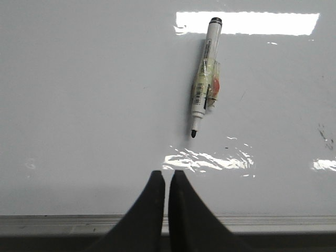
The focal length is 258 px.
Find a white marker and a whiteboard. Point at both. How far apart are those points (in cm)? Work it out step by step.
White marker: at (206, 73), depth ≈ 27.7 cm
Whiteboard: at (84, 105), depth ≈ 28.0 cm
Offset in the image plane ≈ 13.5 cm
Depth offset = 28.0 - 27.7 = 0.3 cm
Total distance = √(offset in the image plane² + depth offset²) = √(13.5² + 0.3²) = 13.5 cm
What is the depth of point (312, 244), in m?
0.282
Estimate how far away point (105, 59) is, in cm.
29.4
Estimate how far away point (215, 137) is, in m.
0.284
